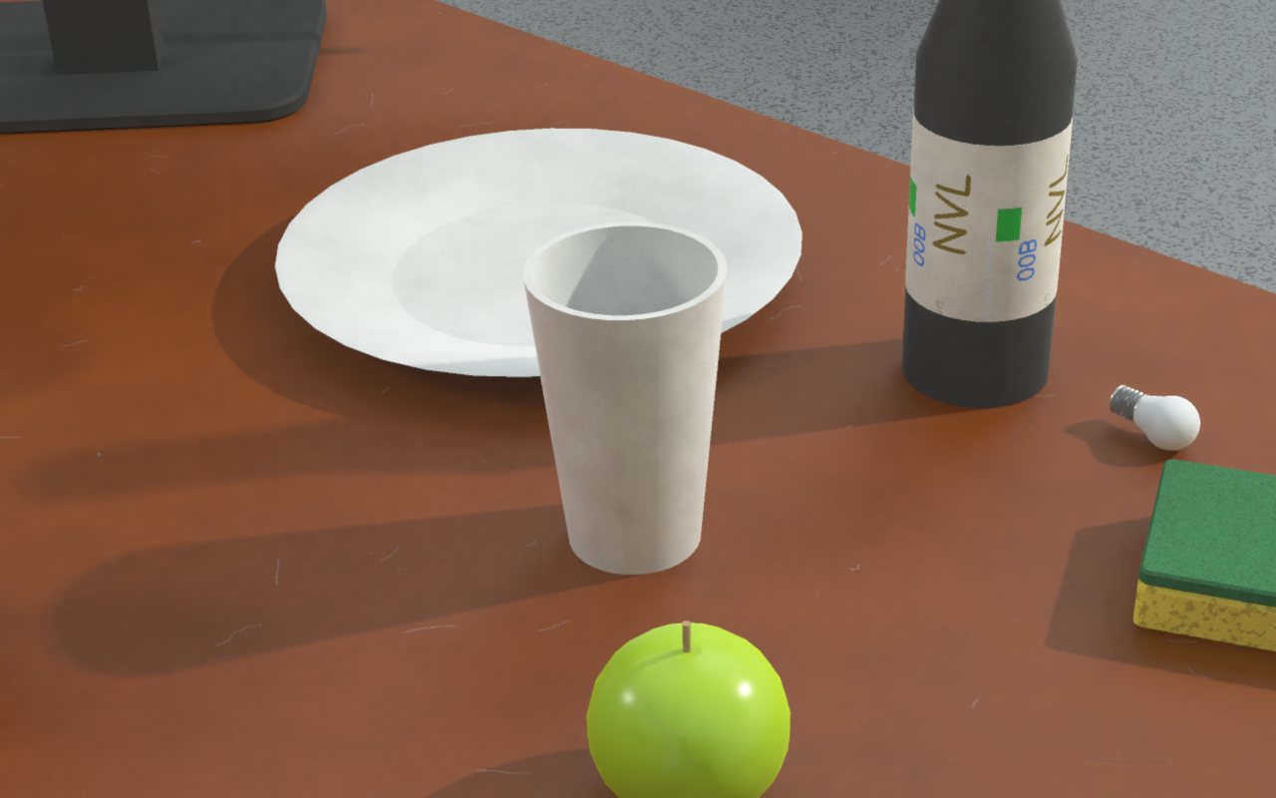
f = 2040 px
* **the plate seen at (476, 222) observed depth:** 95.7cm
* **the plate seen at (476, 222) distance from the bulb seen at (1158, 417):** 34.0cm
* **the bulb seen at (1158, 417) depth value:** 77.6cm
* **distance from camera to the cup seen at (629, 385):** 67.9cm
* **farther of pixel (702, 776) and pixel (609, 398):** pixel (609, 398)
